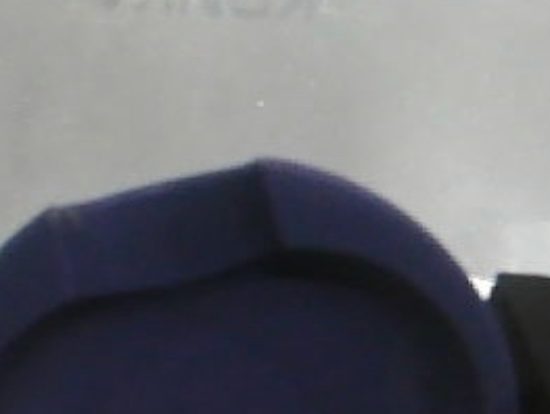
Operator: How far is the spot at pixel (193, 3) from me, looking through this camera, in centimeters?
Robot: The spot at pixel (193, 3) sits about 15.2 centimeters away.
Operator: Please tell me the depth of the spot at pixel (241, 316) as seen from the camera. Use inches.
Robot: The depth is 4.1 inches.
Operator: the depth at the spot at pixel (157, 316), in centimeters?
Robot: I'd say 10.3 centimeters.
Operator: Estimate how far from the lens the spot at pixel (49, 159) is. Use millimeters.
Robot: Estimated at 155 millimeters.
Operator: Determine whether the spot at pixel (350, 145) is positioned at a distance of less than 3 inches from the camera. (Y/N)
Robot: N.
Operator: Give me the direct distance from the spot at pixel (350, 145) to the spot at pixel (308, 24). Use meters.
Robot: Straight line: 0.020 meters.
